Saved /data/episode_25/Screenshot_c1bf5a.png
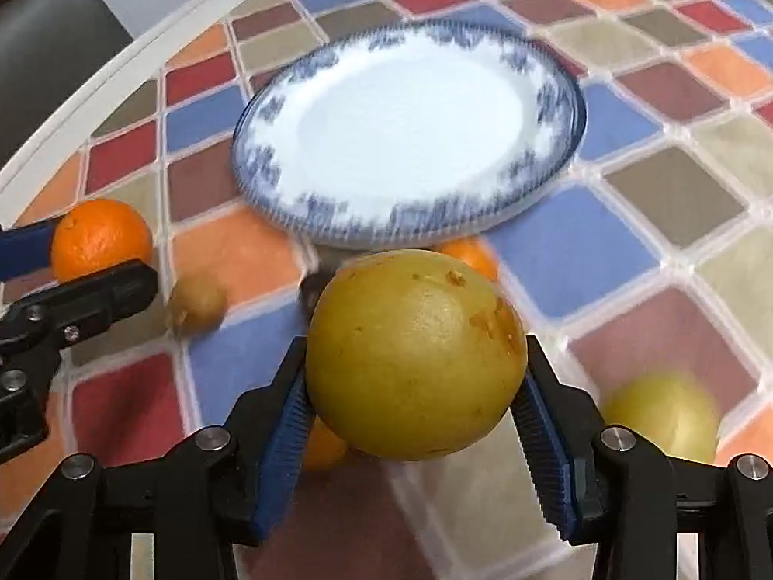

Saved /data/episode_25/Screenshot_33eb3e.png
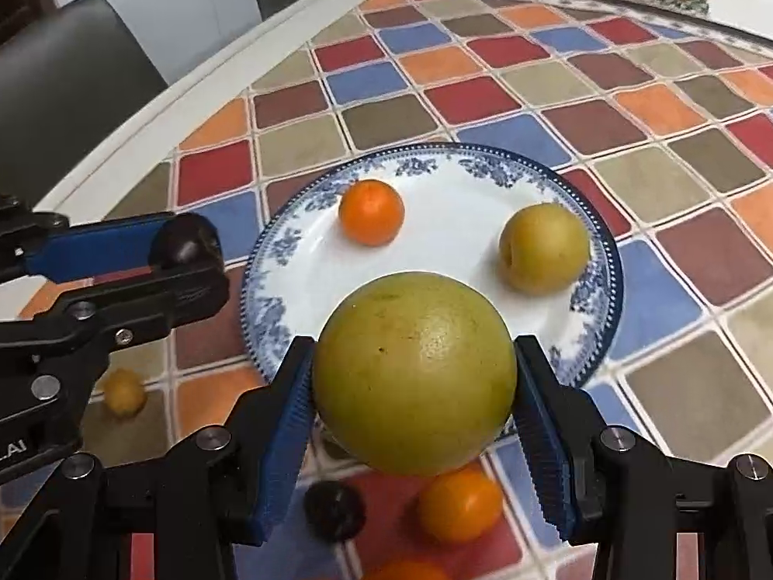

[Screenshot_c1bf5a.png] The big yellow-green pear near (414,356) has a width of 0.045 meters.
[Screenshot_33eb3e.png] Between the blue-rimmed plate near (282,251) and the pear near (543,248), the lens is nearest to the pear.
